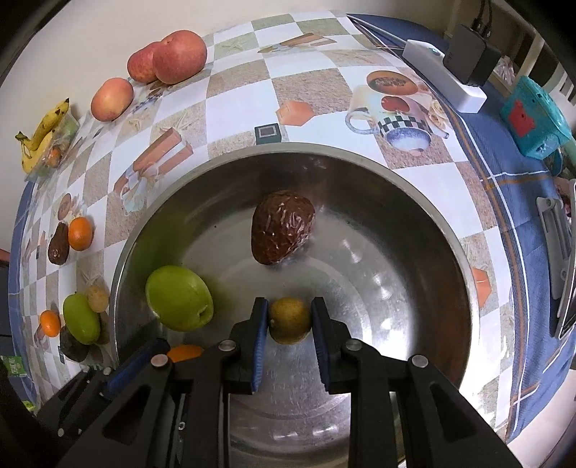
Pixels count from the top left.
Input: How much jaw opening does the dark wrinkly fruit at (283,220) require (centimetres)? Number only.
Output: 3.2
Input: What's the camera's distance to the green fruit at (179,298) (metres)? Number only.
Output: 0.110
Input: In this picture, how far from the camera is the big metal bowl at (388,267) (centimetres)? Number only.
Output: 12.6
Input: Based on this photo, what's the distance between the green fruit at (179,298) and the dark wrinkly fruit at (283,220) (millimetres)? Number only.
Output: 72
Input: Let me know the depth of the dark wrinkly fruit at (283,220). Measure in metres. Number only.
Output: 0.115
